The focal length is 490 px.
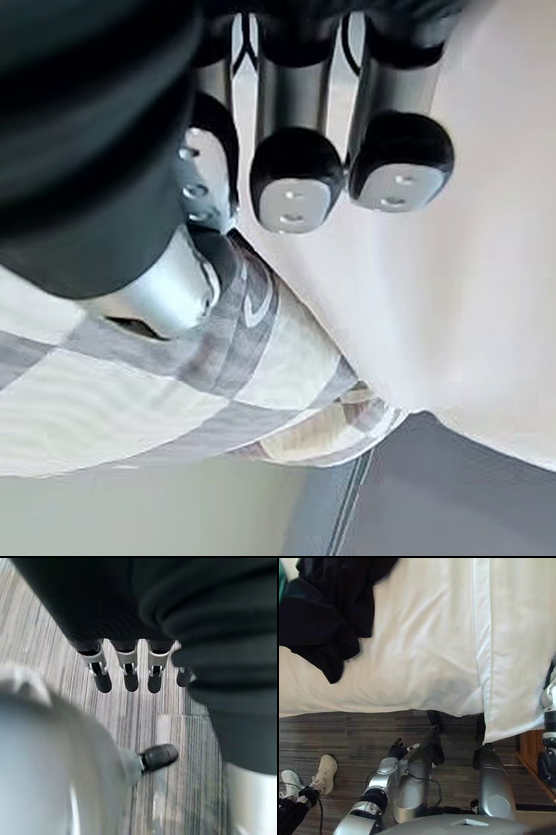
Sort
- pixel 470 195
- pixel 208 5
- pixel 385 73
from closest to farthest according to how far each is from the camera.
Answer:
pixel 208 5
pixel 385 73
pixel 470 195

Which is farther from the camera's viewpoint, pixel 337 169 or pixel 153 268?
pixel 337 169

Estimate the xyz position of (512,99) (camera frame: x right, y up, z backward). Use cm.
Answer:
(7.8, 5.9, -16.8)

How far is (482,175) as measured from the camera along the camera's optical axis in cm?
19.2

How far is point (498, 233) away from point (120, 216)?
183mm

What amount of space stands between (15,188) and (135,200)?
0.014 meters

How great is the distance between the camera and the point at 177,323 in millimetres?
103

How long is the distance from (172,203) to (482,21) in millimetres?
134

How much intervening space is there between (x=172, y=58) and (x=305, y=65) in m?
0.050

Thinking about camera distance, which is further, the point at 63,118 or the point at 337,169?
the point at 337,169

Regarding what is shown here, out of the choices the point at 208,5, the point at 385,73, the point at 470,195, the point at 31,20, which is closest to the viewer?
the point at 31,20

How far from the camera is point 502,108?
0.171 meters

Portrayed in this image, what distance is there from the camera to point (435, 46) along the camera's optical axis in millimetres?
100

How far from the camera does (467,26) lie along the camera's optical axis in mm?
157

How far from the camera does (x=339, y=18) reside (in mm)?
86

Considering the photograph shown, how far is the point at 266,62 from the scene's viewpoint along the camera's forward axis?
9.8 cm

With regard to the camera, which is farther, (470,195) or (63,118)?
(470,195)

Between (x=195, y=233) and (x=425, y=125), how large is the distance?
5.5 centimetres

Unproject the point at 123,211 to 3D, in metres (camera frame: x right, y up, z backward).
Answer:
(-0.019, 0.008, -0.060)

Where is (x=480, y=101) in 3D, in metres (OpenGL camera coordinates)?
(0.069, 0.061, -0.172)

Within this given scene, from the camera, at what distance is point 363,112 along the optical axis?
0.112 meters

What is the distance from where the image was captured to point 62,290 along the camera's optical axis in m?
0.074

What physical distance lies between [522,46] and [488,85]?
0.59 inches
